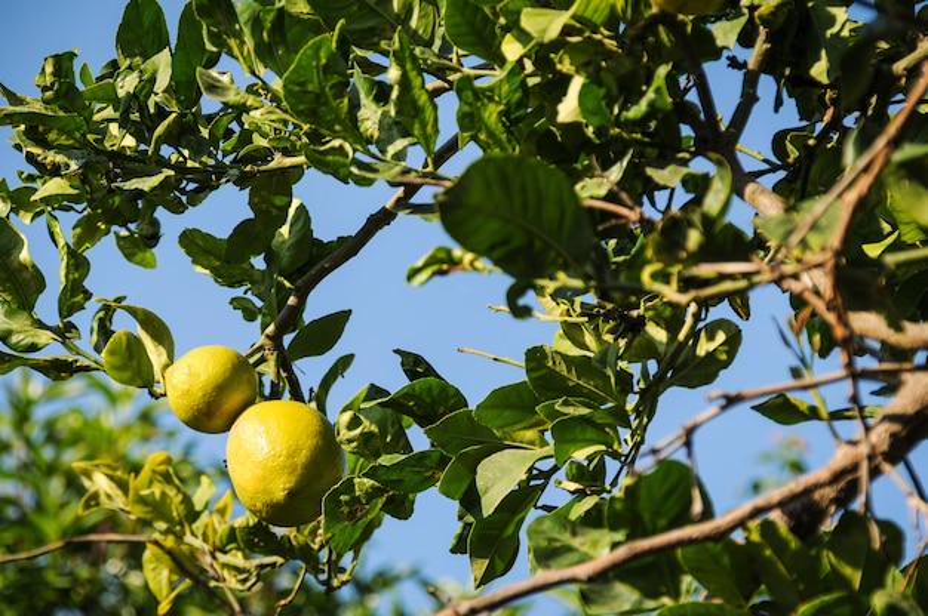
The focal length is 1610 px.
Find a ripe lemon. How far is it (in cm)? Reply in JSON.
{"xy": [283, 461], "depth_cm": 97.2}
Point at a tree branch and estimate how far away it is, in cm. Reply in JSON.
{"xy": [346, 253], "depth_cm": 102.6}
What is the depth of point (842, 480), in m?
0.692
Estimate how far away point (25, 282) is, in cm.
103.9
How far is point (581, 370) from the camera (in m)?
0.831
